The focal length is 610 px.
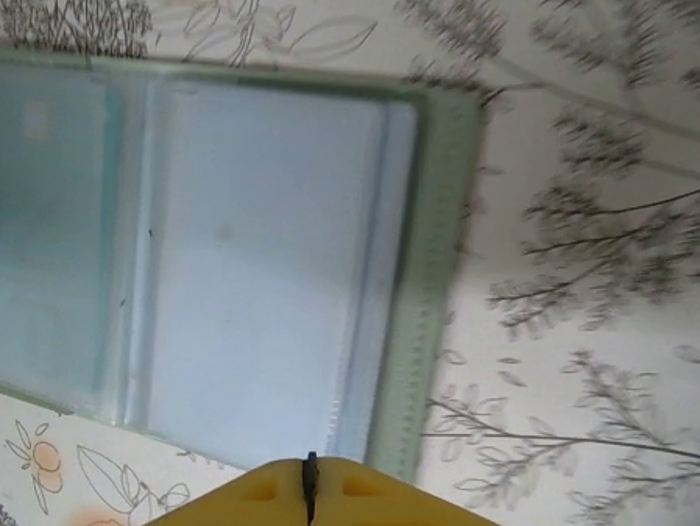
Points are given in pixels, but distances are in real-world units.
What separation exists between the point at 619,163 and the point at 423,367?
0.064m

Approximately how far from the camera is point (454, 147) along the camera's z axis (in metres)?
0.141

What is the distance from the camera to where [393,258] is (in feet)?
0.484

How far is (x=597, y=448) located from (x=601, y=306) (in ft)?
0.110

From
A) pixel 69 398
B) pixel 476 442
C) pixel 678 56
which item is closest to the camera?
pixel 678 56

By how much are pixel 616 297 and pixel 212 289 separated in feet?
0.311

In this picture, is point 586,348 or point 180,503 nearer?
point 586,348

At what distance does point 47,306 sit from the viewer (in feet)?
0.549

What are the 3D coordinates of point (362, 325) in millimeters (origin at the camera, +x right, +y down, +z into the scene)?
(3, 15, 151)

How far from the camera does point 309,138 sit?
0.471 feet

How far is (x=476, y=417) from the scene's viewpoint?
5.93 inches

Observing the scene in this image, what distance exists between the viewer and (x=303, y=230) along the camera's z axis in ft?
0.483

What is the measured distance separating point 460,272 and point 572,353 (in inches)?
1.22

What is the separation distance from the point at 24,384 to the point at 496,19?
0.542 feet

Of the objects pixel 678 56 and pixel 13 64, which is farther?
pixel 13 64

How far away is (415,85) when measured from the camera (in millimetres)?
140

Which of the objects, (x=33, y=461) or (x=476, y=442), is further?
(x=33, y=461)

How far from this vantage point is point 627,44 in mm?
129

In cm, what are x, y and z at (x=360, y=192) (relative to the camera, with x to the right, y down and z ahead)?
(0.2, -1.7, 14.5)

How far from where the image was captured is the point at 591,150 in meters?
0.134

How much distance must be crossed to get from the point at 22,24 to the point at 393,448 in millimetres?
154

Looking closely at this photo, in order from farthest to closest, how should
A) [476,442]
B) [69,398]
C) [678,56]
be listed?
[69,398], [476,442], [678,56]

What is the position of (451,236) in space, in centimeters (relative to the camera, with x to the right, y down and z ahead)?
(2.3, -0.6, 14.4)
